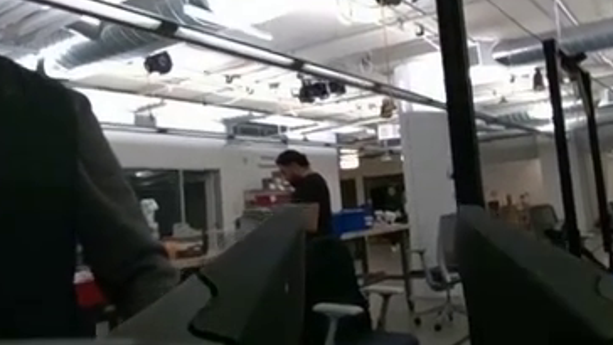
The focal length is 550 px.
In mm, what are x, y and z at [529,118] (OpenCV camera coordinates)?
(2263, -546, 5393)

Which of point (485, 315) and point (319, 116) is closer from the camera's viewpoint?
point (485, 315)

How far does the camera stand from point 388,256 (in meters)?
5.572

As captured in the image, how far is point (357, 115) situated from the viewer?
5717mm

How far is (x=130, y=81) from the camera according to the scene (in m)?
5.145

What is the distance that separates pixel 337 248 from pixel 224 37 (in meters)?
1.479

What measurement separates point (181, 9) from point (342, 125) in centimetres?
254.7

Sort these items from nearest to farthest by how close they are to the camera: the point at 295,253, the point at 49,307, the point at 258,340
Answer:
the point at 258,340 < the point at 295,253 < the point at 49,307

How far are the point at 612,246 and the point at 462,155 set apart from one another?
2.191 meters

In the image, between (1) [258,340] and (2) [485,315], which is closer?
(1) [258,340]

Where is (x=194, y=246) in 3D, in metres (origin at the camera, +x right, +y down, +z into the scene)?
(-0.778, 0.513, 3.929)

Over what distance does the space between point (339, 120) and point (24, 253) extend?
16.556 ft

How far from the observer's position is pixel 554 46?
2.116 m

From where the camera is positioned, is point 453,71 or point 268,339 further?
point 453,71

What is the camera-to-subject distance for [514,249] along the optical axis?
8.3cm

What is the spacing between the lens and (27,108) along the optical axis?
81.9 centimetres

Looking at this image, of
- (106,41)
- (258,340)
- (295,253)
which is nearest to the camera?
(258,340)

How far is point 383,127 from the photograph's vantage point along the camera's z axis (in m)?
5.765

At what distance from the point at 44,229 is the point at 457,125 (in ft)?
2.088

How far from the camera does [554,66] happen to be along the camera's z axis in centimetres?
212.3

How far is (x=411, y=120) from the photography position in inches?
220.82

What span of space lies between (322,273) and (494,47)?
344.7 cm

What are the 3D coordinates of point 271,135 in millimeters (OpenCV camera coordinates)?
(-346, -388, 5652)
